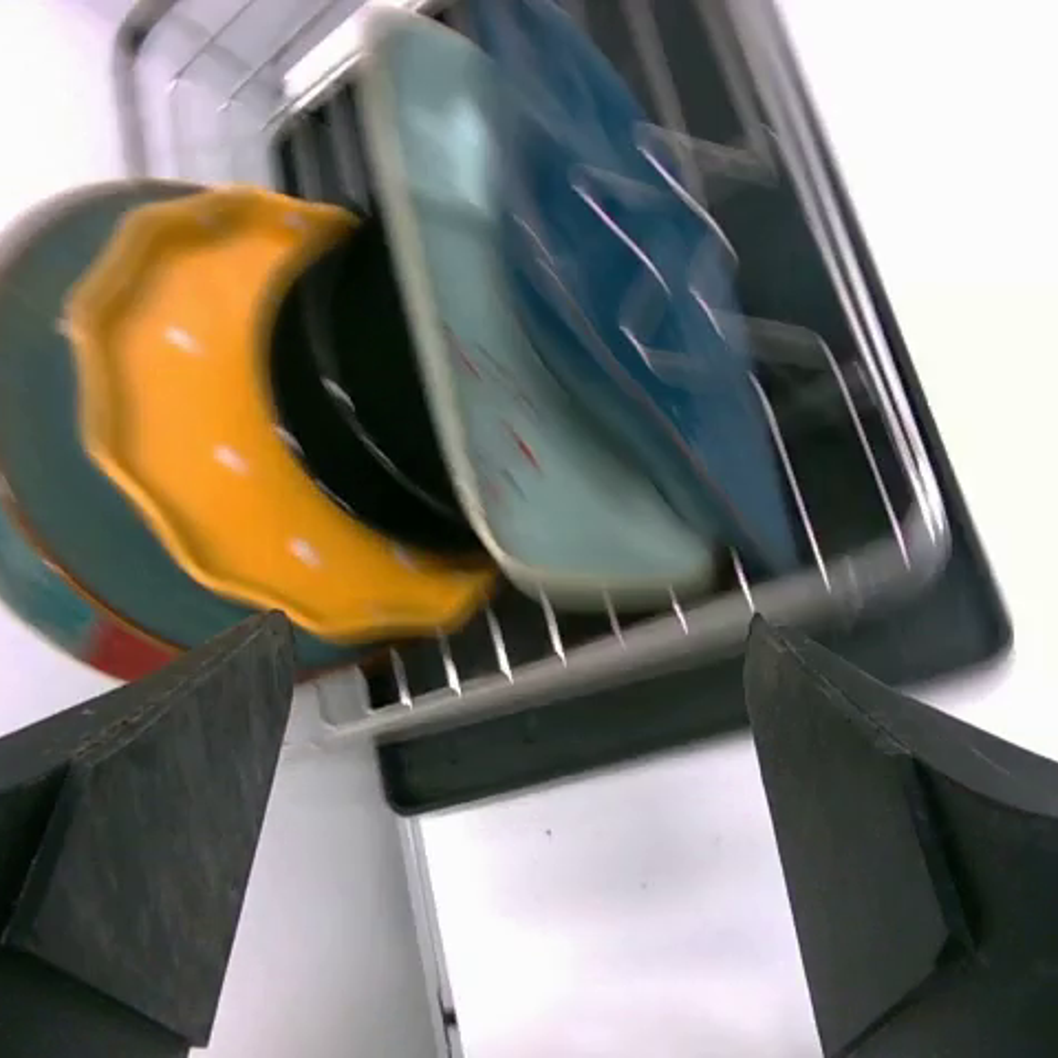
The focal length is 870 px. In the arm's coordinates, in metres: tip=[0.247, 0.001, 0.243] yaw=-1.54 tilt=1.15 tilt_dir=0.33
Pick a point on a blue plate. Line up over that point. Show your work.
Blue plate: at (660, 287)
Going straight down, the gripper lands at: (867, 669)
Offset right in the picture ≈ -0.041 m
Offset up in the picture ≈ 0.137 m
Picture right, in the arm's axes = (cos(yaw), sin(yaw)) = (cos(-1.54), sin(-1.54)) = (0.031, -1.000)
Picture up, in the arm's axes = (-sin(yaw), cos(yaw)) = (1.000, 0.031)
Move = offset right * picture right + offset up * picture up = -0.041 * (0.031, -1.000) + 0.137 * (1.000, 0.031) = (0.136, 0.045) m
Target = tip + move = (0.247, 0.001) + (0.136, 0.045) = (0.383, 0.046) m
Length of the move = sqrt(0.136^2 + 0.045^2) = 0.143 m
Lined up before the move (within 0.02 m)? 0.143 >= 0.02, so no
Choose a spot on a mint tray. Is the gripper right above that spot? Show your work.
Mint tray: at (505, 375)
Going straight down, the gripper lands at: (867, 669)
Offset right in the picture ≈ -0.079 m
Offset up in the picture ≈ 0.097 m
Picture right, in the arm's axes = (cos(yaw), sin(yaw)) = (cos(-1.54), sin(-1.54)) = (0.031, -1.000)
Picture up, in the arm's axes = (-sin(yaw), cos(yaw)) = (1.000, 0.031)
Move = offset right * picture right + offset up * picture up = -0.079 * (0.031, -1.000) + 0.097 * (1.000, 0.031) = (0.095, 0.082) m
Target = tip + move = (0.247, 0.001) + (0.095, 0.082) = (0.342, 0.083) m
Length of the move = sqrt(0.095^2 + 0.082^2) = 0.125 m
Lined up (within 0.02 m)? 0.125 >= 0.02, so no
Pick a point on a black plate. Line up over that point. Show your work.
Black plate: at (362, 419)
Going straight down, the gripper lands at: (867, 669)
Offset right in the picture ≈ -0.129 m
Offset up in the picture ≈ 0.087 m
Picture right, in the arm's axes = (cos(yaw), sin(yaw)) = (cos(-1.54), sin(-1.54)) = (0.031, -1.000)
Picture up, in the arm's axes = (-sin(yaw), cos(yaw)) = (1.000, 0.031)
Move = offset right * picture right + offset up * picture up = -0.129 * (0.031, -1.000) + 0.087 * (1.000, 0.031) = (0.083, 0.132) m
Target = tip + move = (0.247, 0.001) + (0.083, 0.132) = (0.330, 0.133) m
Length of the move = sqrt(0.083^2 + 0.132^2) = 0.156 m
Lined up before the move (within 0.02 m)? 0.156 >= 0.02, so no
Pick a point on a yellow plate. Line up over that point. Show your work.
Yellow plate: at (197, 441)
Going straight down, the gripper lands at: (867, 669)
Offset right in the picture ≈ -0.190 m
Offset up in the picture ≈ 0.083 m
Picture right, in the arm's axes = (cos(yaw), sin(yaw)) = (cos(-1.54), sin(-1.54)) = (0.031, -1.000)
Picture up, in the arm's axes = (-sin(yaw), cos(yaw)) = (1.000, 0.031)
Move = offset right * picture right + offset up * picture up = -0.190 * (0.031, -1.000) + 0.083 * (1.000, 0.031) = (0.077, 0.193) m
Target = tip + move = (0.247, 0.001) + (0.077, 0.193) = (0.324, 0.194) m
Length of the move = sqrt(0.077^2 + 0.193^2) = 0.208 m
Lined up before the move (within 0.02 m)? 0.208 >= 0.02, so no
